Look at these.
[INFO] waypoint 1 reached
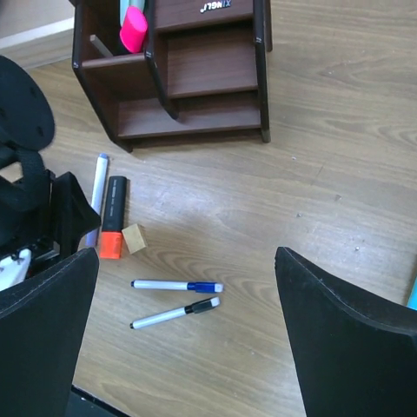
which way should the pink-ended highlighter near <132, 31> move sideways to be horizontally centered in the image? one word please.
Right.
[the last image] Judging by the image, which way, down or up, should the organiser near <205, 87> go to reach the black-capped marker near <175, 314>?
Down.
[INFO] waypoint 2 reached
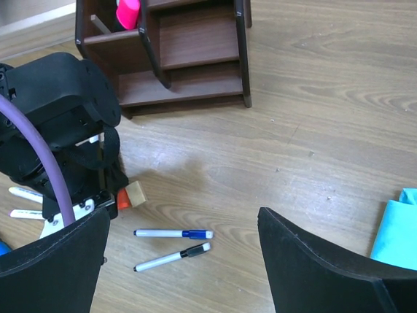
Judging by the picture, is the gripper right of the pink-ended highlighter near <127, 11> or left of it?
Right.
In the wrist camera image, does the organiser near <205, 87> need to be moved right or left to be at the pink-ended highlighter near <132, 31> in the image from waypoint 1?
Left.
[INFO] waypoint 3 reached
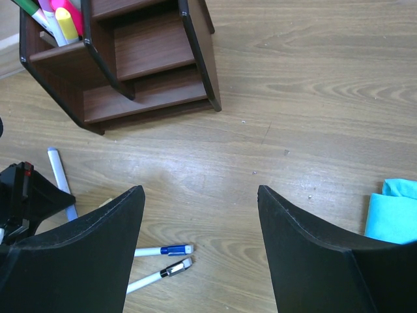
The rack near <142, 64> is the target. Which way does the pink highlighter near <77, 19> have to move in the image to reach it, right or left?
Right.
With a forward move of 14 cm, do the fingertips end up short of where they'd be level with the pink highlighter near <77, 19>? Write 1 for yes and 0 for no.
1
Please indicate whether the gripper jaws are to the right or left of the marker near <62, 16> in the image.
Right.
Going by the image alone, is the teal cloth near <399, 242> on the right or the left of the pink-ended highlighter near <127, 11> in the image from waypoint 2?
Right.
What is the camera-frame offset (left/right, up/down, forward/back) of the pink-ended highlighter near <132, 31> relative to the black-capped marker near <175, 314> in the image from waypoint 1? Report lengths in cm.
Left: 3.3 cm, then up: 28.1 cm, then back: 8.8 cm.
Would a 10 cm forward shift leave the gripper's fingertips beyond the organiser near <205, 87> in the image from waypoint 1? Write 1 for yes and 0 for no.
0
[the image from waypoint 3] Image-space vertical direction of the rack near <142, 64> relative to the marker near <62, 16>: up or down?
Down.
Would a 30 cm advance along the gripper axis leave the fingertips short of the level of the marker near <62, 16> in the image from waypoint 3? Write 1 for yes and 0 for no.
0
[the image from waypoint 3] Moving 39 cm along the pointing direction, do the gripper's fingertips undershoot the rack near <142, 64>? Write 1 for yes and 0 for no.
0
